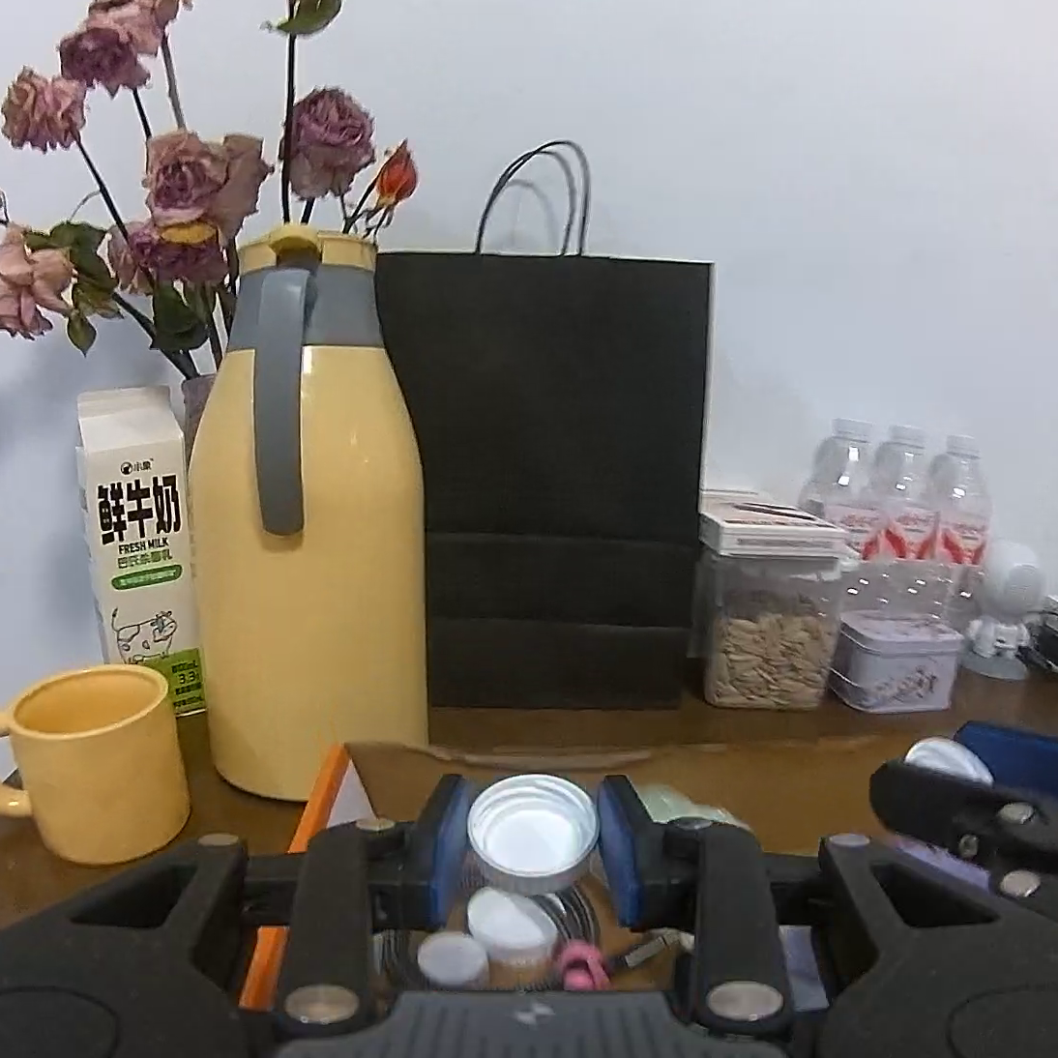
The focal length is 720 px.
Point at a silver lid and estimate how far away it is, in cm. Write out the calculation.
Location: (534, 831)
Edge pixels: (533, 776), (533, 896)
Size in pixels = 896 - 776 = 120 px
True size ~ 2.3 cm
Distance from the camera = focal length * true size / size in pixels = 720 * 2.3 / 120 = 13.8 cm
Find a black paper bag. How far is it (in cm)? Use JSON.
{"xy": [560, 472], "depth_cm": 49.6}
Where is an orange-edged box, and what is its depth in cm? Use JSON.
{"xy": [323, 800], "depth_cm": 27.0}
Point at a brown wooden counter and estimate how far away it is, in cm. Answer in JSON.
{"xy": [7, 868], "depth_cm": 29.1}
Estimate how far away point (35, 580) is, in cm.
60.0
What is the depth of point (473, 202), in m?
0.530
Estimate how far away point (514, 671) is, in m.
0.530
